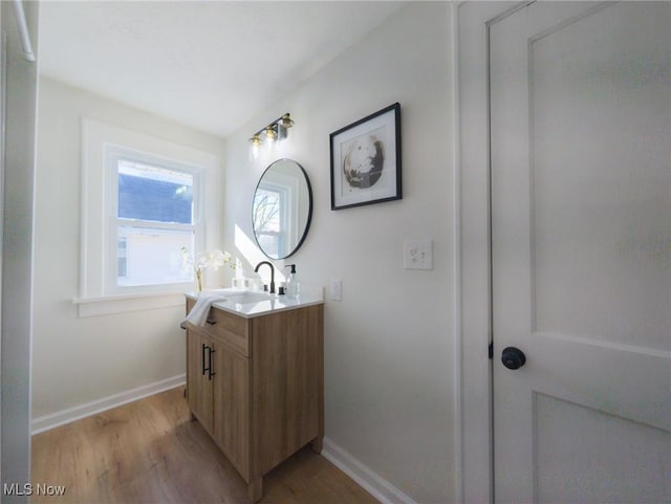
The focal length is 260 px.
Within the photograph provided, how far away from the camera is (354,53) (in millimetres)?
1420

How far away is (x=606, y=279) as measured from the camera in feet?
2.49

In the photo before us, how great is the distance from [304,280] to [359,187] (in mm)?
697

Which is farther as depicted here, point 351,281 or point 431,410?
point 351,281

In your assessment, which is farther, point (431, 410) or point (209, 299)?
point (209, 299)

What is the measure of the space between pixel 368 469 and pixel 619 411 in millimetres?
1091

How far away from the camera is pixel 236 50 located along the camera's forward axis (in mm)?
1473

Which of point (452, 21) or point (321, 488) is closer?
point (452, 21)

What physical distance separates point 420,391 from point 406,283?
1.58 ft

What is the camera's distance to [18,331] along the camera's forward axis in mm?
784

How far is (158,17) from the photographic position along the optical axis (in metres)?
1.27

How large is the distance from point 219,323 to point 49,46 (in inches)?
72.4

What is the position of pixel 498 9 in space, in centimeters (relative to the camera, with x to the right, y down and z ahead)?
(59, -87, 92)

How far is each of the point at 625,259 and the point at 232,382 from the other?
1.62 metres

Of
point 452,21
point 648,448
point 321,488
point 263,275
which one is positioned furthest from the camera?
point 263,275

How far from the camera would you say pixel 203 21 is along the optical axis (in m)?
1.29

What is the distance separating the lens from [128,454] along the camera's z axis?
1.50 m

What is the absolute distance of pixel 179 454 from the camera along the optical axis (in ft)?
4.92

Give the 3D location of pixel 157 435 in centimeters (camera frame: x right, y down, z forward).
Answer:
(-115, 119, 166)

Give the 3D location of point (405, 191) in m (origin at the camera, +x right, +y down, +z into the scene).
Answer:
(0.32, -0.28, 1.19)

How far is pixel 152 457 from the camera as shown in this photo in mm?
1476

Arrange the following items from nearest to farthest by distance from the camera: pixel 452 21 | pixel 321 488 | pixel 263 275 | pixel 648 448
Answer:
pixel 648 448
pixel 452 21
pixel 321 488
pixel 263 275

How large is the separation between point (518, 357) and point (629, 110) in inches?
31.5
